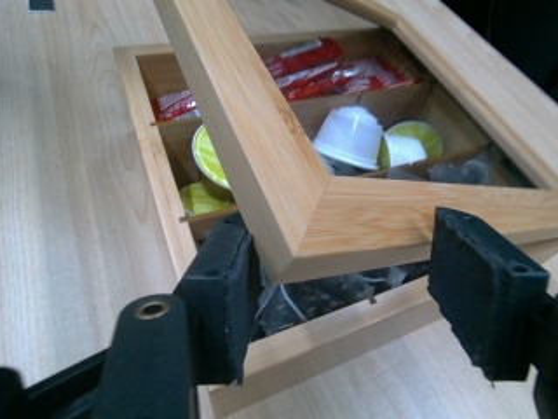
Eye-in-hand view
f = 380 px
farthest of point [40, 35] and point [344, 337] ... point [40, 35]
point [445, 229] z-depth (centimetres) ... 9
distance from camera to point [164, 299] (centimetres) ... 7
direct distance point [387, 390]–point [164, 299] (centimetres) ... 20
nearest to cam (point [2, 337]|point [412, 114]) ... point [2, 337]
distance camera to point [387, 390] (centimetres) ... 22
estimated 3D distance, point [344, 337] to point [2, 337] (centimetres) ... 19
